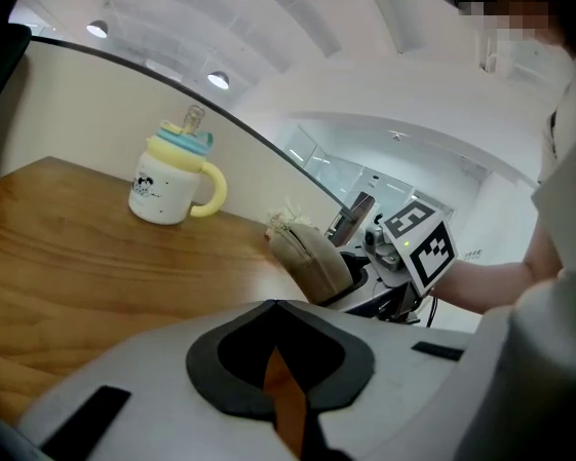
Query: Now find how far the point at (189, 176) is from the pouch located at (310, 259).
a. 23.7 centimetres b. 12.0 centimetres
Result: a. 23.7 centimetres
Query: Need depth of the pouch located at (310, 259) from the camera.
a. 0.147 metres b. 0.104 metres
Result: a. 0.147 metres
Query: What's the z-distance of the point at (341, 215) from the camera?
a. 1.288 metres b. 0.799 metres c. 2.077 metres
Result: a. 1.288 metres
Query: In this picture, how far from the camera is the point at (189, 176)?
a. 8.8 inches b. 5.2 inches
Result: a. 8.8 inches
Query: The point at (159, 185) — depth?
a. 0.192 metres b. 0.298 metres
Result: a. 0.192 metres
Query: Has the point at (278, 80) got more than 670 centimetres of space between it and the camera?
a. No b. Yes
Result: a. No
